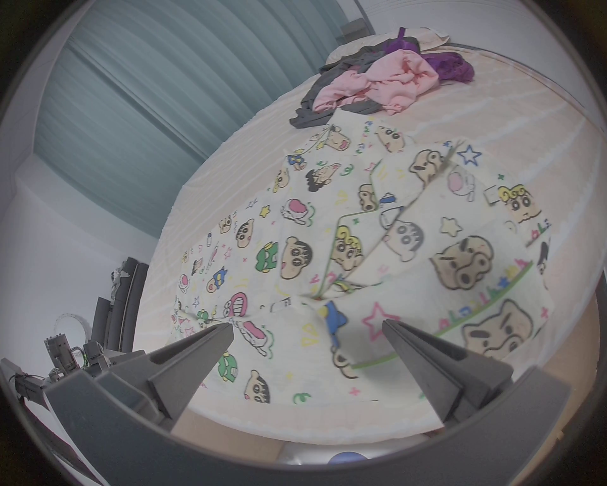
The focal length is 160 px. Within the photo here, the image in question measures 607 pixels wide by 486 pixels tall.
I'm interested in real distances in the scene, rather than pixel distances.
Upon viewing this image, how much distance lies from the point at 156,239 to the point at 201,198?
2.148 m

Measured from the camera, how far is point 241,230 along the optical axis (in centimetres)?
29.6

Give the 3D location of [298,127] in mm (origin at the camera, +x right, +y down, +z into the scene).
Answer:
(-12, -316, 392)

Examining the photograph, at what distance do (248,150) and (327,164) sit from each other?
0.438 meters

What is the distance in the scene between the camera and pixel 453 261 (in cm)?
9.5

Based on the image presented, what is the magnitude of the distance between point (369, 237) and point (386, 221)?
0.024 metres

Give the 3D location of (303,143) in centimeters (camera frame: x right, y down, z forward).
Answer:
(0.2, -22.5, 33.6)

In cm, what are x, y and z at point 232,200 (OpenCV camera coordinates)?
(-18.1, -10.9, 39.4)

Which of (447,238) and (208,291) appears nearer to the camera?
(447,238)

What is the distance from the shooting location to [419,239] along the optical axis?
0.450 feet

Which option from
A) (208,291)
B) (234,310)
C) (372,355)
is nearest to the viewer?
(372,355)

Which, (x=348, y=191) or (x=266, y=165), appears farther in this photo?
(x=266, y=165)

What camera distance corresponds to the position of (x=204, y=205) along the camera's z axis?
536 mm

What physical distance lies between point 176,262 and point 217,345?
0.541 meters

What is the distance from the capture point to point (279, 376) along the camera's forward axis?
134 mm

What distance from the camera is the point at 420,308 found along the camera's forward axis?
0.097 metres

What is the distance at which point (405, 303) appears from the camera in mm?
104

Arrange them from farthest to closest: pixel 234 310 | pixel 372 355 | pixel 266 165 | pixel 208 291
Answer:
pixel 266 165
pixel 208 291
pixel 234 310
pixel 372 355

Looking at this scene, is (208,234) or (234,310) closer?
(234,310)

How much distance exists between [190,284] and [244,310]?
22.2cm

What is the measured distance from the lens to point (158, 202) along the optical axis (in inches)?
58.93

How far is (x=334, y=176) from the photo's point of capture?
0.225 m

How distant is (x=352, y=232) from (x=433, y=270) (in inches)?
3.55
